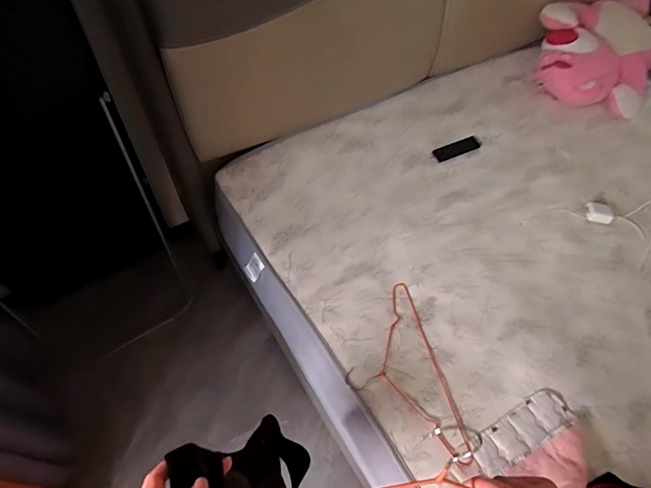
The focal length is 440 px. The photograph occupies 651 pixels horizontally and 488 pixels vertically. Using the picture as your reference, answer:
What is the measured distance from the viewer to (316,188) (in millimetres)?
1108

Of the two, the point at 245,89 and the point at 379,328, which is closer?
the point at 379,328

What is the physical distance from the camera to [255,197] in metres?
1.098

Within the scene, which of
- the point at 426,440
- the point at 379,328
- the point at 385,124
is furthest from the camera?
the point at 385,124

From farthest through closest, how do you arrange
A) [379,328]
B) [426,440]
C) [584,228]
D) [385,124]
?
[385,124], [584,228], [379,328], [426,440]

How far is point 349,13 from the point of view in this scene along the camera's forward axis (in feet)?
3.770

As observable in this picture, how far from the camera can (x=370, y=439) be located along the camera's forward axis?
0.816 metres

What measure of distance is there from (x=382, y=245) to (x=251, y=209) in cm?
33.0

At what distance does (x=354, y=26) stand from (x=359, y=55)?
0.242 feet

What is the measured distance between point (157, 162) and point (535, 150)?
3.537ft

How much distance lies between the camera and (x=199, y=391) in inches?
50.84

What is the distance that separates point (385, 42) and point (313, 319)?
0.756 metres

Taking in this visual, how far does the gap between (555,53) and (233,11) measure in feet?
3.009

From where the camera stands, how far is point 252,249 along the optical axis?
1034 millimetres

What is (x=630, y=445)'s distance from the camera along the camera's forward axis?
2.617 feet

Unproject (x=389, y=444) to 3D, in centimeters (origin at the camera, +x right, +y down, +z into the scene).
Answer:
(11.9, 37.3, 79.5)

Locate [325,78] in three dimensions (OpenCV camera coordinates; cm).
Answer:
(0.1, -47.2, 126.1)

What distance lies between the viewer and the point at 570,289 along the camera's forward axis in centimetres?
97.8

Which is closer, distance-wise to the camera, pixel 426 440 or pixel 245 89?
pixel 426 440

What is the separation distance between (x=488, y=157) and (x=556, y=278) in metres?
0.370

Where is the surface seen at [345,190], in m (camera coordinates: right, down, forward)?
(0.052, -0.134, 1.108)

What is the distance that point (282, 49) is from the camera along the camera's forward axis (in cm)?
123.3

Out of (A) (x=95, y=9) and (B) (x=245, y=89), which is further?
(B) (x=245, y=89)
